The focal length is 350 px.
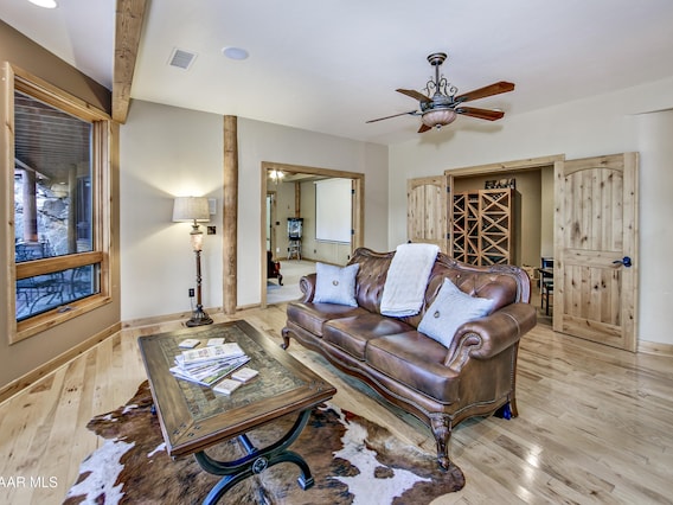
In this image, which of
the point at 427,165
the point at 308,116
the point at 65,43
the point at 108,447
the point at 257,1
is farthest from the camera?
the point at 427,165

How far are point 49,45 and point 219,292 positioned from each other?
315cm

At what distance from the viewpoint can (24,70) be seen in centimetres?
261

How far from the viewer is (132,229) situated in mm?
4062

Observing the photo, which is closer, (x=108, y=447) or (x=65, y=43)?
(x=108, y=447)

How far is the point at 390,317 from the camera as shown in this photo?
3.07m

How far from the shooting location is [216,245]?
188 inches

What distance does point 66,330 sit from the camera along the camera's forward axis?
314 cm

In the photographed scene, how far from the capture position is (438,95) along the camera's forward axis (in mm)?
3006

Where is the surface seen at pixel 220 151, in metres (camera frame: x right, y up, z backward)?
(-1.61, 1.41, -4.73)

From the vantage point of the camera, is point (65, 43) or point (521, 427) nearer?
point (521, 427)

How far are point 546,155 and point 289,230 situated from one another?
804cm

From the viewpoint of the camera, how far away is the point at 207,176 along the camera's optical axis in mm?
4634

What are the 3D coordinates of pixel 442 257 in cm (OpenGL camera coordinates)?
(93, -5, -309)

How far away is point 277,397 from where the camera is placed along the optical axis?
163 cm

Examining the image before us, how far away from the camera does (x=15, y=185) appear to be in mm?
2674

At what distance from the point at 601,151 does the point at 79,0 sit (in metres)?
5.08

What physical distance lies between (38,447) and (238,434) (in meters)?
1.52

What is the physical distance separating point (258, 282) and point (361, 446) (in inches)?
137

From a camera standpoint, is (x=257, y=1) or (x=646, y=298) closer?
(x=257, y=1)

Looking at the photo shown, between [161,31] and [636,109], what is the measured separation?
185 inches

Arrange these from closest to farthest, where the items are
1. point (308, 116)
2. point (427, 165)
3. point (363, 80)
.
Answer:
point (363, 80), point (308, 116), point (427, 165)

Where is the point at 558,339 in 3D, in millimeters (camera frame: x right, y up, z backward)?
(2573, -1012, -4148)
